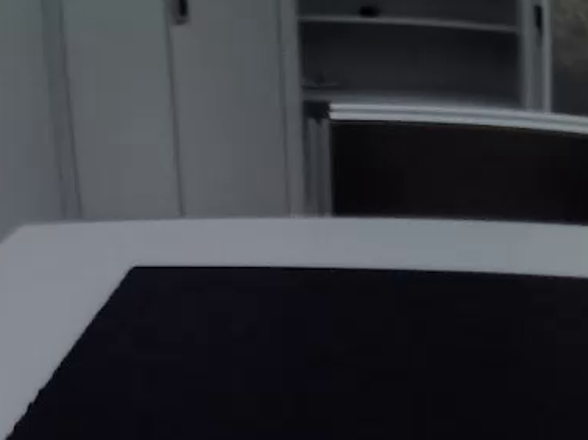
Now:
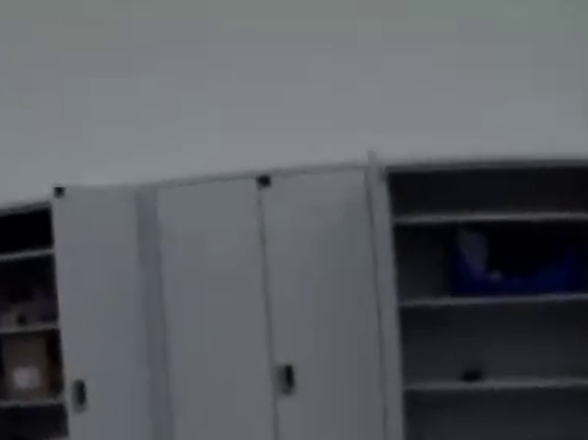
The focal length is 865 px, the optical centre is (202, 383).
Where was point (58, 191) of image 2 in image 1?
out of view
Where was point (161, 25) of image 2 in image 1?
out of view
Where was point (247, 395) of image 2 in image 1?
[140, 27]
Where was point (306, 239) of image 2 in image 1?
out of view
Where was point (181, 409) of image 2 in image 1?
[75, 45]
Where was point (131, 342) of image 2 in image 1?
out of view
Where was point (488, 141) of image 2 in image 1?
out of view
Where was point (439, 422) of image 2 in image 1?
[336, 56]
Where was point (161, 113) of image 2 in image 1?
out of view
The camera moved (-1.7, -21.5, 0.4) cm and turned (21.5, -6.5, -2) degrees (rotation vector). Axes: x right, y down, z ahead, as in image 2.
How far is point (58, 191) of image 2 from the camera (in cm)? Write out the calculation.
In image 1: out of view, so can't triangulate
Depth by eye ≈ 338.7 cm
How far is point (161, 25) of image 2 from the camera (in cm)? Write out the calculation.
In image 1: out of view, so can't triangulate
Depth by eye ≈ 389.4 cm
